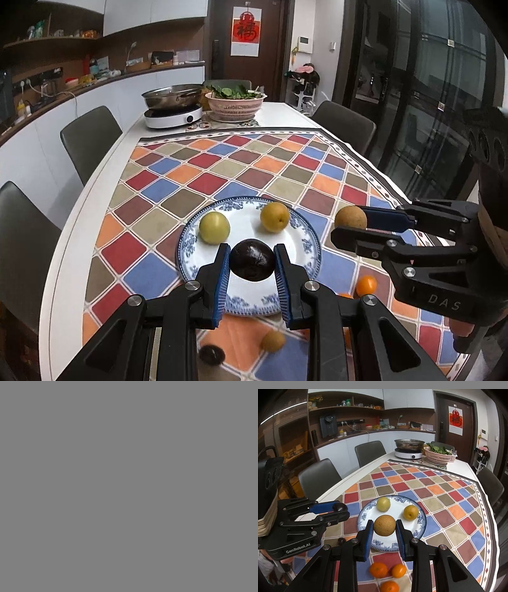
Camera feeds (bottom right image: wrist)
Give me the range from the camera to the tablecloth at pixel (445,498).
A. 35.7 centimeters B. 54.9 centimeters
A. 35.7 centimeters
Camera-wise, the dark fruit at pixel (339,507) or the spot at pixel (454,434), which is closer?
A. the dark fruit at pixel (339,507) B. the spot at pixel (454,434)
A. the dark fruit at pixel (339,507)
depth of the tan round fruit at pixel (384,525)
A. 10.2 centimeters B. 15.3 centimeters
A. 10.2 centimeters
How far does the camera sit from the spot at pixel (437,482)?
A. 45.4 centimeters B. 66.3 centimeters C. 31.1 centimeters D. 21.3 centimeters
A. 45.4 centimeters
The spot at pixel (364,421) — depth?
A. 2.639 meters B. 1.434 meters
B. 1.434 meters
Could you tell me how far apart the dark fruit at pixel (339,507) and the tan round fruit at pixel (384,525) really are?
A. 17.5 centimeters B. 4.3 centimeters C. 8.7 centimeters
C. 8.7 centimeters
